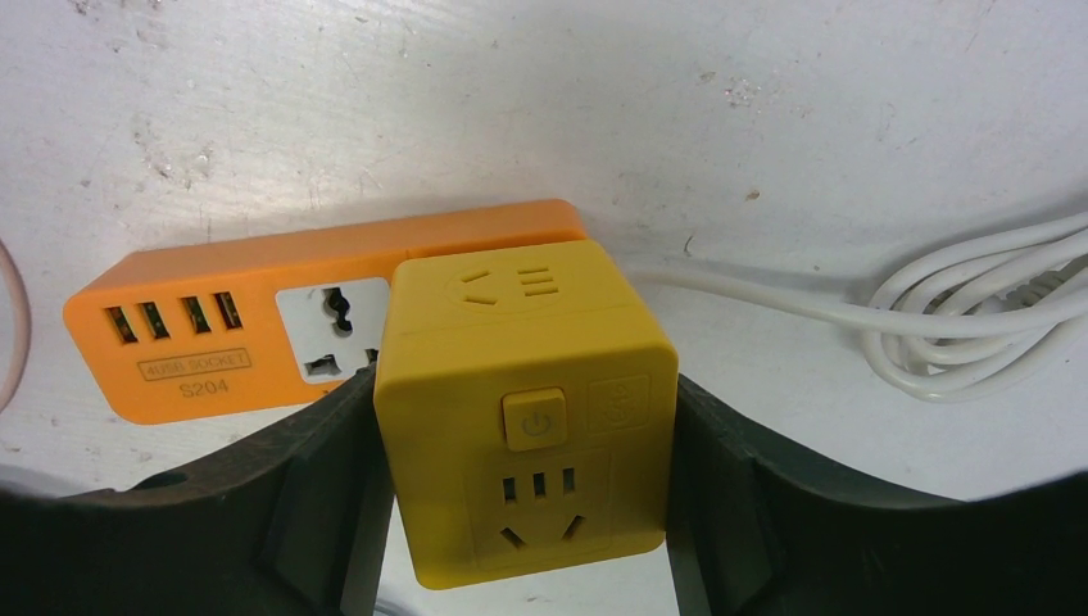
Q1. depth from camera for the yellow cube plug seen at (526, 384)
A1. Maybe 10.2 centimetres.

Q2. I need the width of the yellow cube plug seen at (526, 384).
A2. Around 5.7 centimetres, I'd say.

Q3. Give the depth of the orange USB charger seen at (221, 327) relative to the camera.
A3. Estimated at 16.8 centimetres.

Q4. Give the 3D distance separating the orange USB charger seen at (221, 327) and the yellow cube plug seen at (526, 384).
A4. The distance is about 11.5 centimetres.

